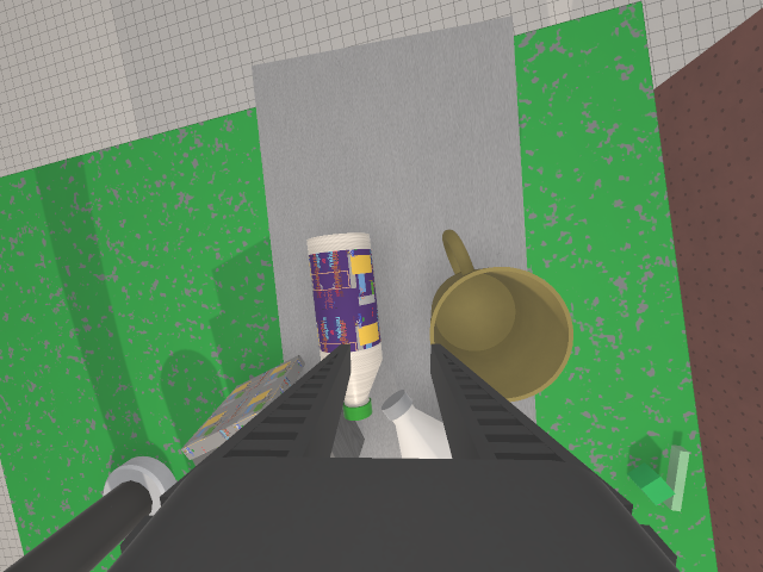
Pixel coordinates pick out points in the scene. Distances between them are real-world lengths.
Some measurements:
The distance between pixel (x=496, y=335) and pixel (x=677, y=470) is 8.5 inches.
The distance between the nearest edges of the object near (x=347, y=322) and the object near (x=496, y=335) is 2.1 inches.
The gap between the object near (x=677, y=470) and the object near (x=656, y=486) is 0.3 inches.
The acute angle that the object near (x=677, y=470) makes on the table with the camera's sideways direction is 86 degrees.
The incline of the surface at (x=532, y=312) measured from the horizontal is 88 degrees.
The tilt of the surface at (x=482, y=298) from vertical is 90 degrees.
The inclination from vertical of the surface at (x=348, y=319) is 73 degrees.
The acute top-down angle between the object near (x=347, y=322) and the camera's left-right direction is 84 degrees.
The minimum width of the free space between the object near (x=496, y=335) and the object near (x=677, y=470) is 7.6 inches.
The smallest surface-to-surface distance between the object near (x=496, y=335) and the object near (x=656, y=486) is 7.3 inches.
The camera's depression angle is 81 degrees.
